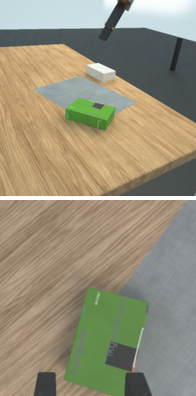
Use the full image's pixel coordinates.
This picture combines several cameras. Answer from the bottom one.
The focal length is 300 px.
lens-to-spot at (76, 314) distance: 39.1 cm
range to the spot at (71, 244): 39.9 cm
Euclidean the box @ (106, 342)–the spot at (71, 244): 13.7 cm
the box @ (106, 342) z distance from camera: 35.3 cm
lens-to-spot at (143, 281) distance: 38.5 cm
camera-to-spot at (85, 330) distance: 35.7 cm
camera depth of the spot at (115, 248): 39.2 cm
